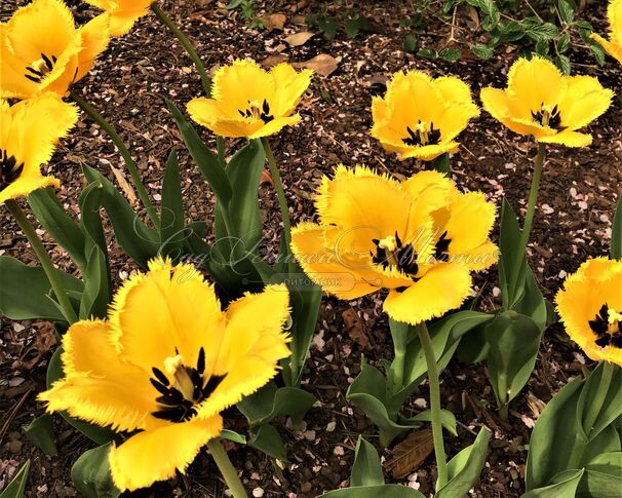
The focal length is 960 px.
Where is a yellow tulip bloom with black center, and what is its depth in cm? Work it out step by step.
Location: (168, 368)
Opposite edges: (90, 421), (283, 285)
Apparent span = √((283 - 90)² + (421 - 285)²) = 236 px
Actual span ≈ 10.5 cm
Depth = focal length · actual span / apparent span = 960 · 10.5 / 236 = 42.7 cm
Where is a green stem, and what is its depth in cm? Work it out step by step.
Location: (434, 404)
Opposite edges: (424, 321), (442, 486)
Apparent span = √((442 - 424)² + (486 - 321)²) = 166 px
Actual span ≈ 8.8 cm
Depth = focal length · actual span / apparent span = 960 · 8.8 / 166 = 50.9 cm
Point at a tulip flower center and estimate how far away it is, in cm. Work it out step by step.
Location: (182, 387)
Opposite edges: (158, 418), (204, 350)
Apparent span = √((204 - 158)² + (418 - 350)²) = 82 px
Actual span ≈ 3.7 cm
Depth = focal length · actual span / apparent span = 960 · 3.7 / 82 = 43.3 cm
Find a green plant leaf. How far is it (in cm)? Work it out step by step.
Location: (246, 194)
Opposite edges: (245, 251), (248, 142)
Apparent span = √((248 - 245)² + (251 - 142)²) = 109 px
Actual span ≈ 7.4 cm
Depth = focal length · actual span / apparent span = 960 · 7.4 / 109 = 65.2 cm
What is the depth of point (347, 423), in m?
0.658
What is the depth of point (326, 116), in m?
0.883
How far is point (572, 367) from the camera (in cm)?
69.5
